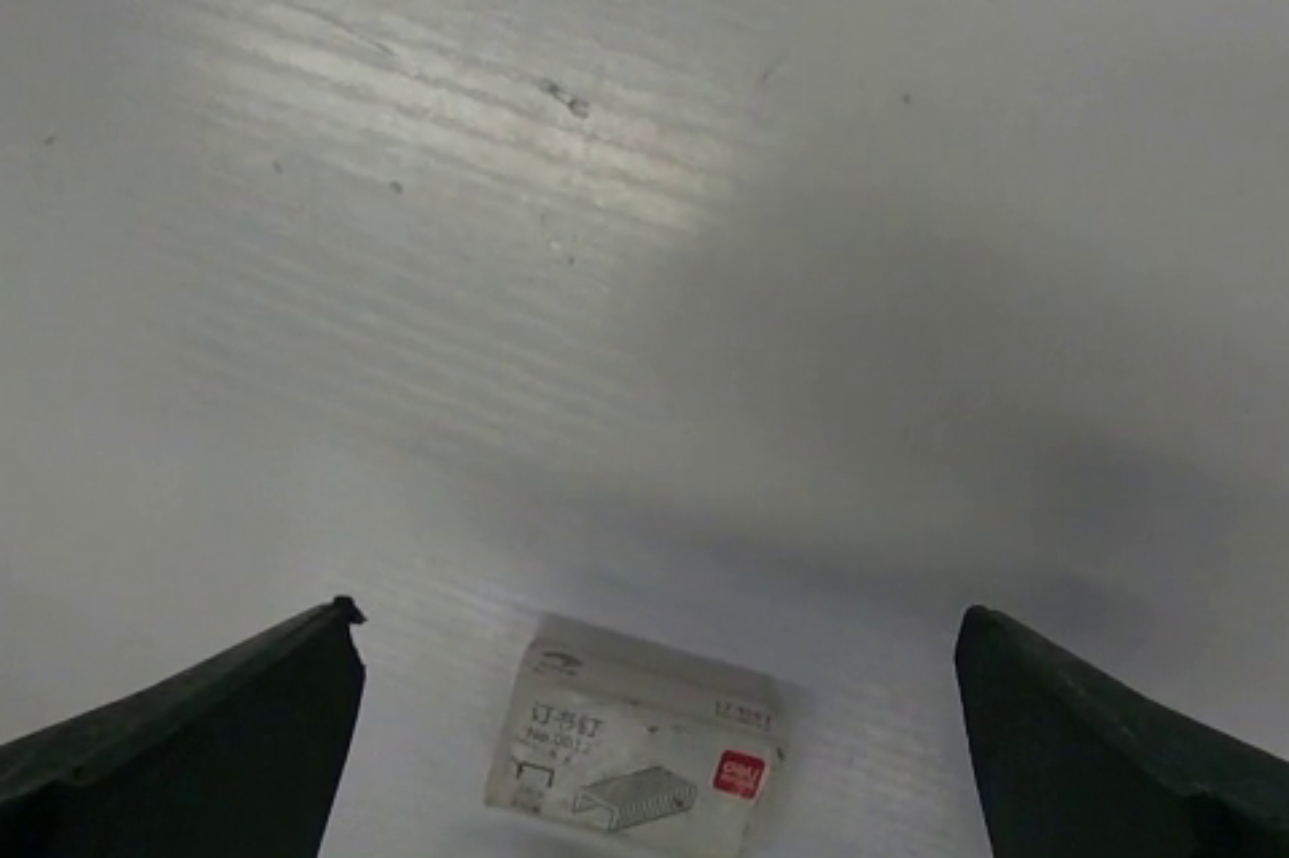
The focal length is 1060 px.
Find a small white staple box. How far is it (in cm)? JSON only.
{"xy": [647, 743], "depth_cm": 19.9}
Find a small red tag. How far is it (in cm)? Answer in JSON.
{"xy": [741, 770], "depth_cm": 20.0}
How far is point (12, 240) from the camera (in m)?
0.196
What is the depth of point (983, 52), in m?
0.184
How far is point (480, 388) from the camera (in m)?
0.200
